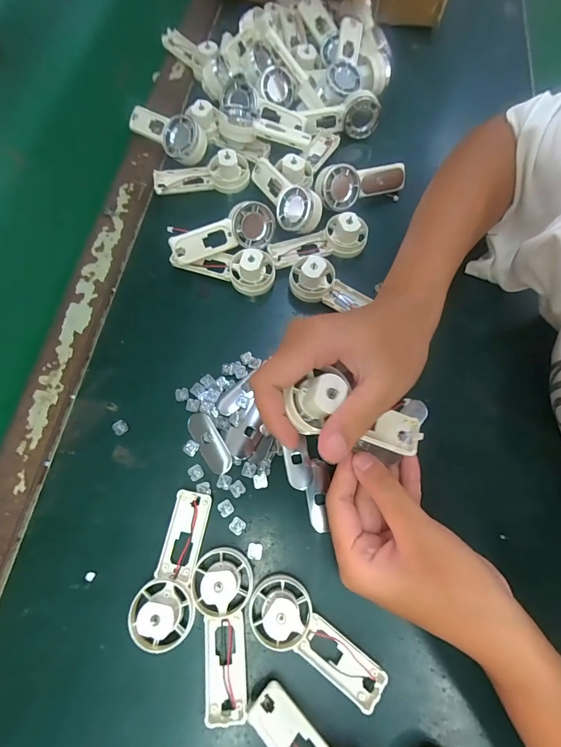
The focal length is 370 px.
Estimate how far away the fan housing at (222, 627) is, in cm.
22.7
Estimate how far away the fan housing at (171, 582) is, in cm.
24.0
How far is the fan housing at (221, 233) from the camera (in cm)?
32.5
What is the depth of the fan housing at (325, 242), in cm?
33.1
